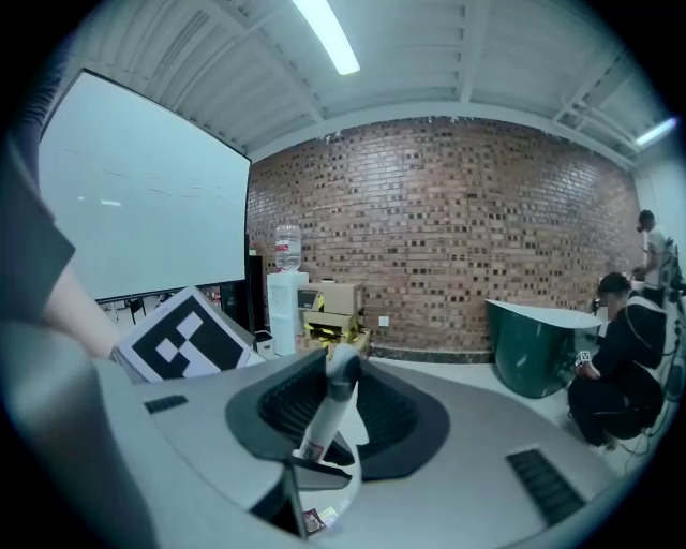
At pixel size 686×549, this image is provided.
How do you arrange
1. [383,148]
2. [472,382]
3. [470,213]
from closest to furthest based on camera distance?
[472,382] → [470,213] → [383,148]

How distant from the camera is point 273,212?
6.191ft

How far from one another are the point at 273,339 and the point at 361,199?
1.618m

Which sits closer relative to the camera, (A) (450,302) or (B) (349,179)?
(A) (450,302)

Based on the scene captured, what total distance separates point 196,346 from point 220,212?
1.032 meters

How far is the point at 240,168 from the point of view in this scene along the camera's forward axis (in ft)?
2.954

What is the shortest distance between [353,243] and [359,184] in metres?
0.601

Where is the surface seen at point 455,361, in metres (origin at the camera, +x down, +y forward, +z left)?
(0.860, 1.216, -1.084)

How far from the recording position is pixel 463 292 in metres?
1.208

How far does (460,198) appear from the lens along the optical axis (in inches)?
46.20

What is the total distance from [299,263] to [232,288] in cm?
92.1

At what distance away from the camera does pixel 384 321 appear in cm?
146.7

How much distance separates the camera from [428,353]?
1309 mm

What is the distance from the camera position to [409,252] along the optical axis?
1364mm

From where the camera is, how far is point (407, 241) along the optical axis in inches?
53.75

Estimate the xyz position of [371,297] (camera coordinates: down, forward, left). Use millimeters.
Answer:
(253, 1503, -296)

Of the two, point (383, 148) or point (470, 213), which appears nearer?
point (470, 213)
